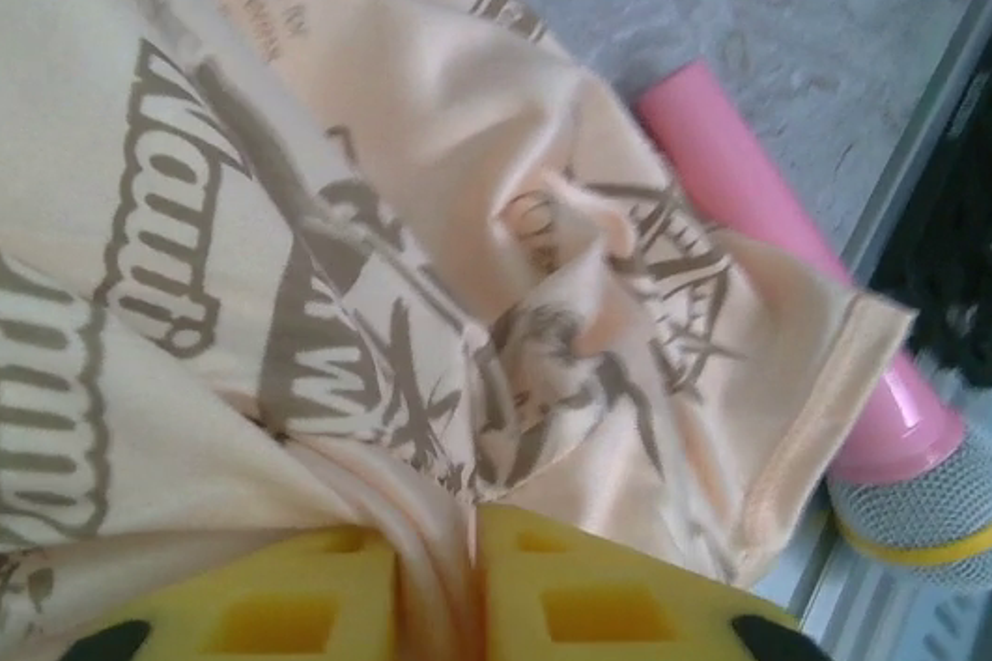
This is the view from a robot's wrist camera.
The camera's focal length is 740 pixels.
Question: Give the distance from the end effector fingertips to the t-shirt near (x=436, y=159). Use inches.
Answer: approximately 3.0 in

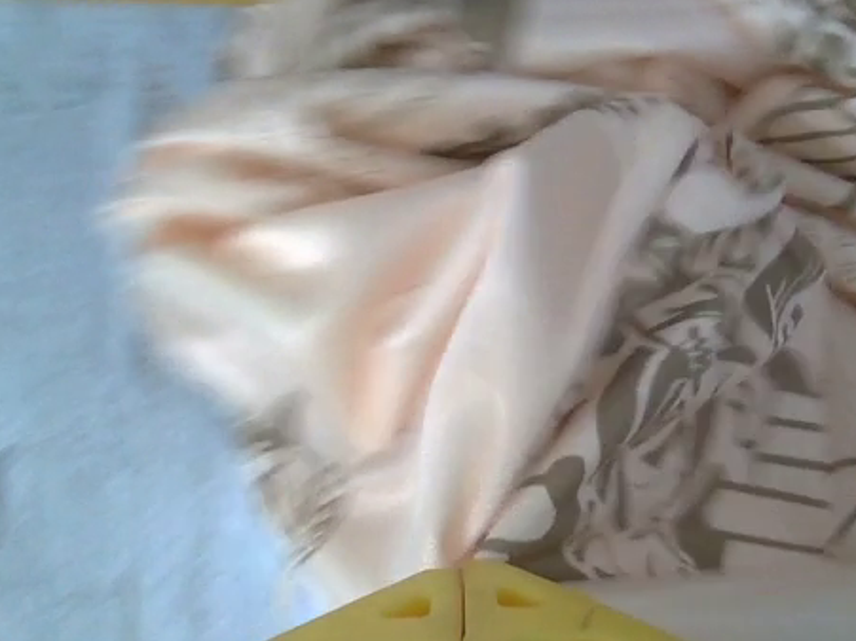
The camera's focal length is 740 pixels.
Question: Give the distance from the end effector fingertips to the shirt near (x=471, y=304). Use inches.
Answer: approximately 1.6 in

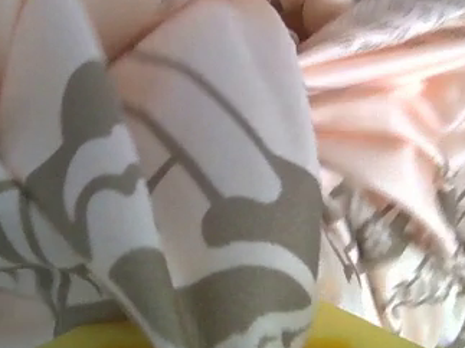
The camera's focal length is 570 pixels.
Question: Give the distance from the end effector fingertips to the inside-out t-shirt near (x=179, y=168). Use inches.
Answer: approximately 1.1 in

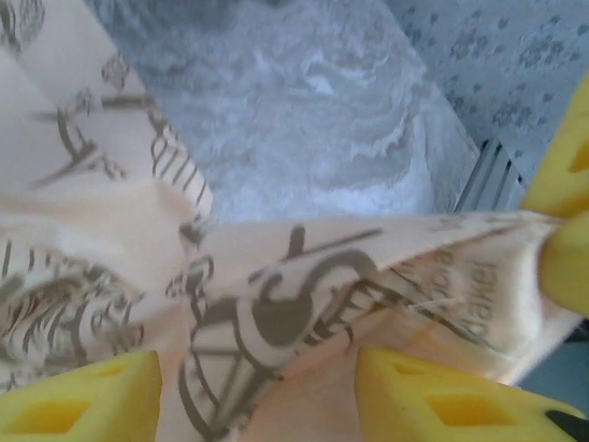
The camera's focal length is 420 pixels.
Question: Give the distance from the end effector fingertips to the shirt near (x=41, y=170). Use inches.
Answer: approximately 6.4 in

